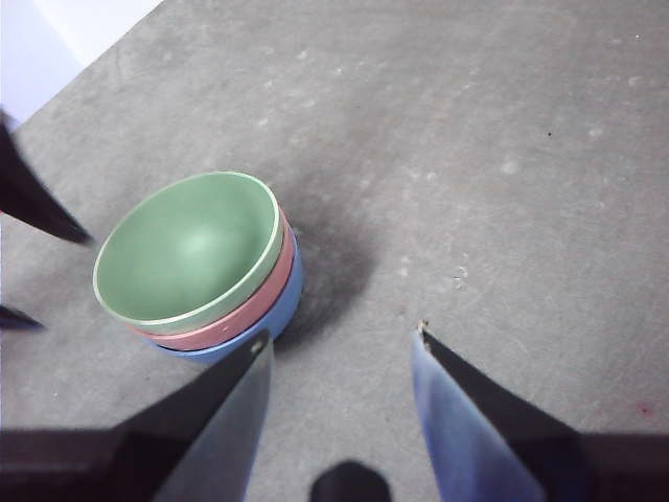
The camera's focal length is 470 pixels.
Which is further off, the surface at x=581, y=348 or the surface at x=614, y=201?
The surface at x=614, y=201.
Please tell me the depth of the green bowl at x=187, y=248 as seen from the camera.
440 mm.
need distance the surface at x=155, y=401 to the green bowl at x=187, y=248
137 mm.
